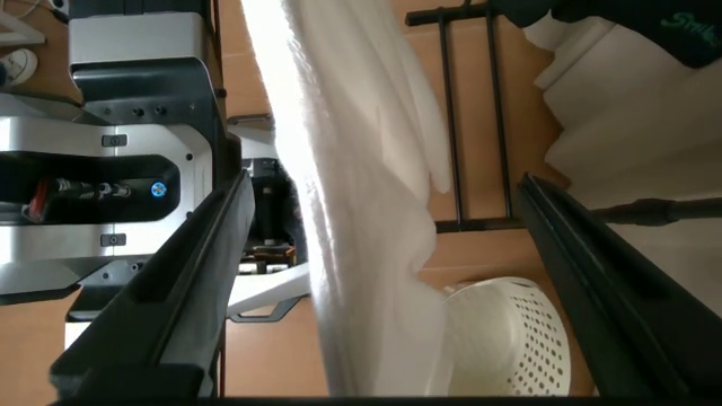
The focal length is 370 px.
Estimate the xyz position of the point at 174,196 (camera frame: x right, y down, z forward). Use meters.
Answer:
(-0.196, -0.006, 0.384)

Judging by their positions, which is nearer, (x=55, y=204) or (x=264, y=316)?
(x=55, y=204)

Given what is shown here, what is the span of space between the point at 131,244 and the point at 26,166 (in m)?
0.112

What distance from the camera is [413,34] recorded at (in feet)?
3.988

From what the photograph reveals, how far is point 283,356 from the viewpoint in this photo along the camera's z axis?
3.896ft

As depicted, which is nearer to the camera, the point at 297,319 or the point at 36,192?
the point at 36,192

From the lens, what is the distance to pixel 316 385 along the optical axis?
1.180 metres

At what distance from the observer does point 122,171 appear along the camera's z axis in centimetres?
38.3

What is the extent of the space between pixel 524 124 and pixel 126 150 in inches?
44.17

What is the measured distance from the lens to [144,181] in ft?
1.277

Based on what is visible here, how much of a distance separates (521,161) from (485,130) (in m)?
0.153

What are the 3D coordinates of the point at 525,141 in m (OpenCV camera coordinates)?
(0.535, -0.196, 1.160)

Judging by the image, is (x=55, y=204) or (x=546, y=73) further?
(x=546, y=73)

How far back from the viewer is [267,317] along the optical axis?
1.090 metres

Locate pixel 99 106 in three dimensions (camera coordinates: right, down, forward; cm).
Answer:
(-28.5, -10.5, 39.3)

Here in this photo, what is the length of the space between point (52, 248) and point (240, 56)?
1.072m

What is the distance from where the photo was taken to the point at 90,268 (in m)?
0.374

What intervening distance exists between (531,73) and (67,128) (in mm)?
1224

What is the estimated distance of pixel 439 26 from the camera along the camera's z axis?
119.8cm

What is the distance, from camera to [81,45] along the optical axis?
37.5cm

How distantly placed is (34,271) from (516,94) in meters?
1.238
